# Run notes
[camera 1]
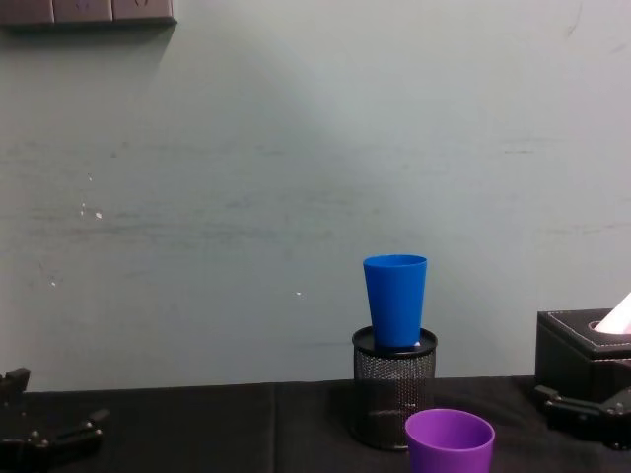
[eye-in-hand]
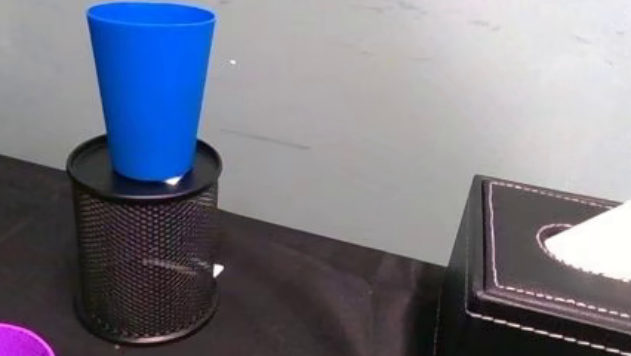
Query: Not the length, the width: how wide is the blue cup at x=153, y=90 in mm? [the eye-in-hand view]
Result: About 51 mm.
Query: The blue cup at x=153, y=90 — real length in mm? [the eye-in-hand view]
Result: About 98 mm.
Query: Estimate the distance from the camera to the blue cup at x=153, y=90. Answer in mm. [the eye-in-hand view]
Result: About 275 mm.
